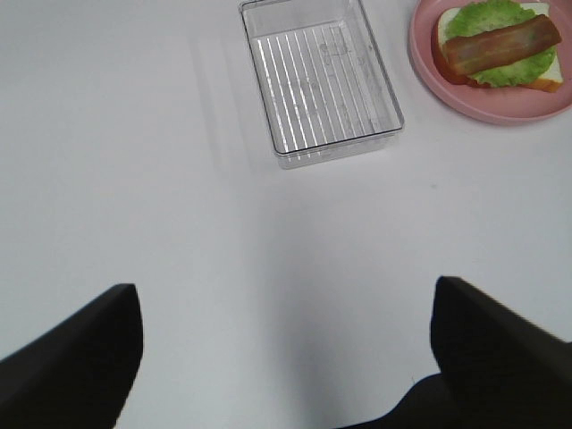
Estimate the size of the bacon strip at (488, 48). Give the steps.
Real size ~ 12.4 cm
Opposite edges: (448, 60), (557, 30)
Apparent size = sqrt((557 - 448)**2 + (60 - 30)**2) = 113 px
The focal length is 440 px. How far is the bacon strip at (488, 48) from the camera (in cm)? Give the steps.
Depth = focal length * real size / apparent size = 440 * 12.4 / 113 = 48.3 cm
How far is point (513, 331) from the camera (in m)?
0.088
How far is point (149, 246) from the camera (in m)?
0.441
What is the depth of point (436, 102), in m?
0.498
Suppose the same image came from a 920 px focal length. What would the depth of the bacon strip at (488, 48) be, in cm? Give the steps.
Depth = focal length * real size / apparent size = 920 * 12.4 / 113 = 101.0 cm
